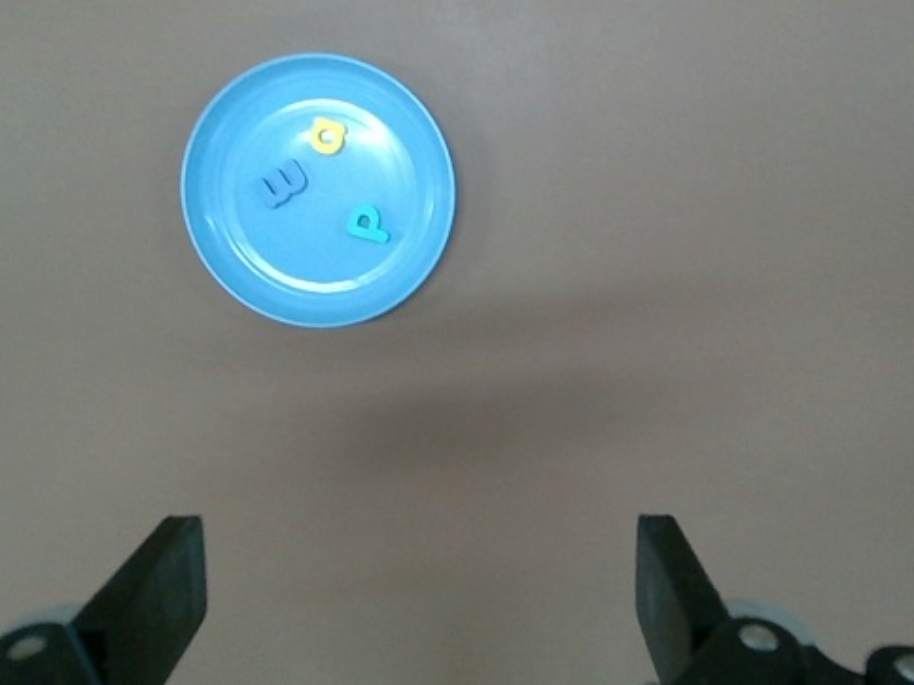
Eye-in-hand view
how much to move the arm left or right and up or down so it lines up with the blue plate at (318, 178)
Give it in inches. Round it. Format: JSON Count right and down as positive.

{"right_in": -4, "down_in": -3}

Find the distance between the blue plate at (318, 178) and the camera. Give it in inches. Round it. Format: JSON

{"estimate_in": 22}

